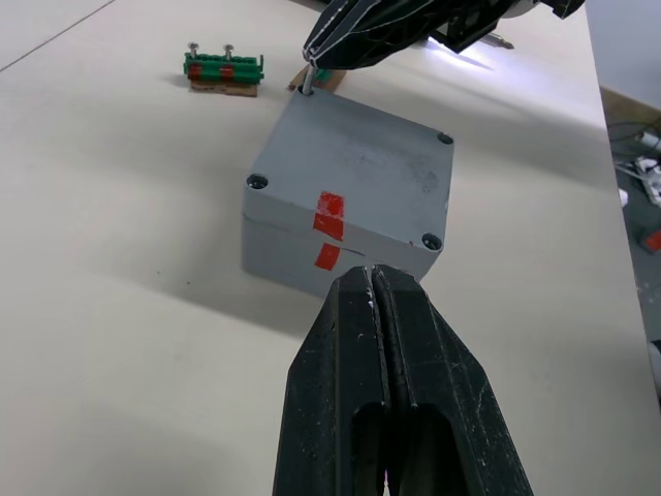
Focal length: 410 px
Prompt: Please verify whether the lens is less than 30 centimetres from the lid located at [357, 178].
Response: yes

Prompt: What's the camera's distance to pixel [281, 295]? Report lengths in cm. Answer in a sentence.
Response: In this image, the depth of pixel [281, 295] is roughly 17.1 centimetres.

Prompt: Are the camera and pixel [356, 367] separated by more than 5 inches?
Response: no

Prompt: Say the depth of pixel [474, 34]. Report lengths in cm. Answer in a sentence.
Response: From where the picture was taken, pixel [474, 34] is about 18.5 centimetres away.

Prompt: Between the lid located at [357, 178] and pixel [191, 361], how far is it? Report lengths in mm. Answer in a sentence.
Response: The 3D distance between pixel [191, 361] and the lid located at [357, 178] comes to 90 millimetres.

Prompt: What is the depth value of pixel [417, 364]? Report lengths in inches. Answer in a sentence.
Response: The camera is separated from pixel [417, 364] by 2.4 inches.

